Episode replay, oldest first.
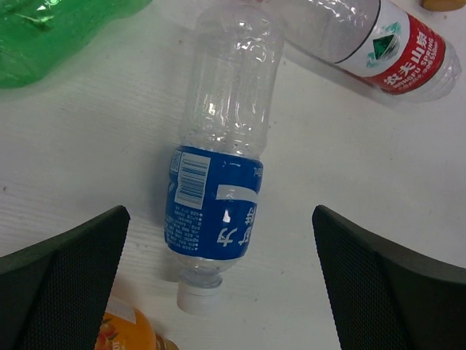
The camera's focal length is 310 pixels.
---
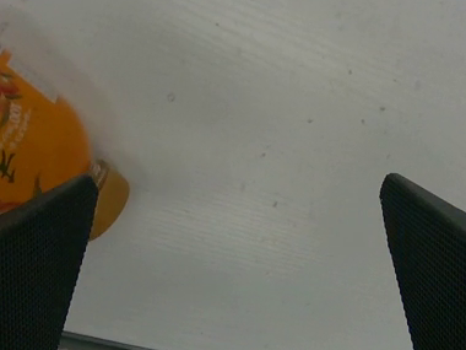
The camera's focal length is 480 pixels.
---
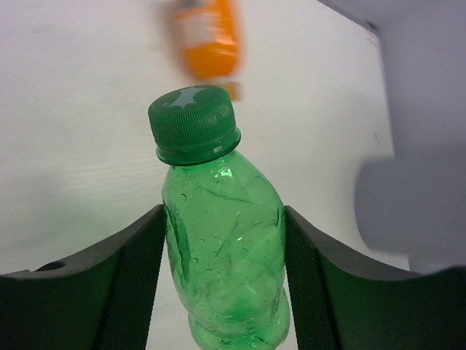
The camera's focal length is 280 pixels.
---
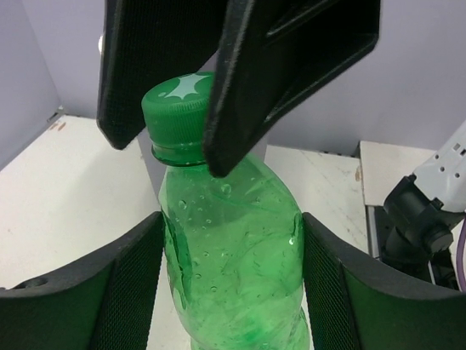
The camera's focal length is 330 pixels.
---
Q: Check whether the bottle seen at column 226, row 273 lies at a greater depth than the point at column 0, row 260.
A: no
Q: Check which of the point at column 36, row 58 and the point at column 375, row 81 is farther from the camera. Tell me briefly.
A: The point at column 36, row 58 is farther.
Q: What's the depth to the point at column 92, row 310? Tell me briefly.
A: 8.1 cm or so.
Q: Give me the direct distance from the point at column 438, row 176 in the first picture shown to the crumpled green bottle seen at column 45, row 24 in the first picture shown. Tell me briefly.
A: Best guess: 42.5 cm.
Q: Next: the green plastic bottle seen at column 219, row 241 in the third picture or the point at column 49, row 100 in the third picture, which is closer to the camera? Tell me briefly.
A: The green plastic bottle seen at column 219, row 241 in the third picture, it seems.
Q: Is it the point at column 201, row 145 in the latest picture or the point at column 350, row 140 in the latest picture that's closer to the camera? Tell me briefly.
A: I'd say the point at column 201, row 145 in the latest picture.
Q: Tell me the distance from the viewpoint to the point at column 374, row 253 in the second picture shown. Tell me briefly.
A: Maybe 32.0 cm.
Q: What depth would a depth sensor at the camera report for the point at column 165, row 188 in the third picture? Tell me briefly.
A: It's 12.6 cm away.
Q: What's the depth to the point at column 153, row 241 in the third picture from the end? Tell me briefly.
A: 28.6 cm.
